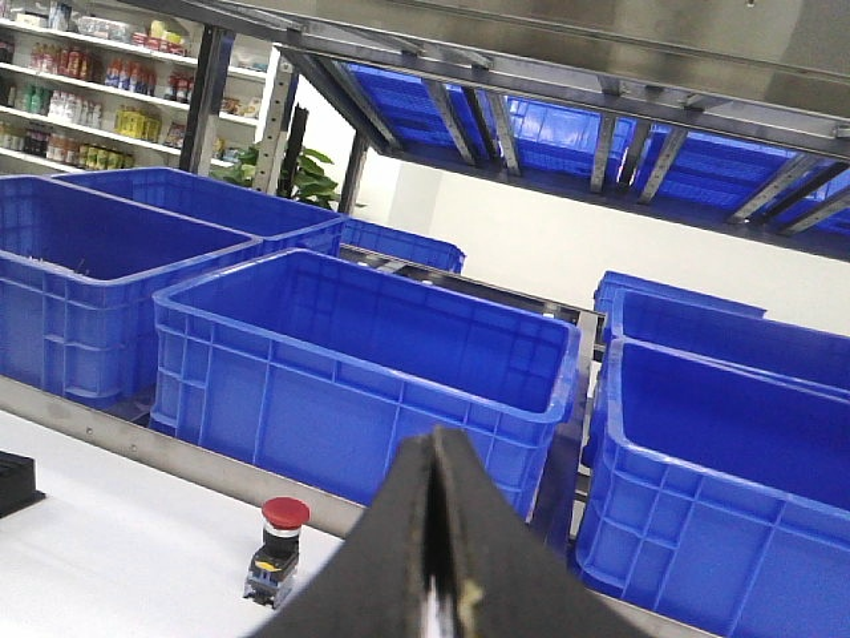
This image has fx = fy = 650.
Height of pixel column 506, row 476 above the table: 11.1 centimeters
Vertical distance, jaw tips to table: 29.7 centimeters
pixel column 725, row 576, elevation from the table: 8.7 centimeters
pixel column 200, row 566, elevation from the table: 0.0 centimeters
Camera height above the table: 34.7 centimeters
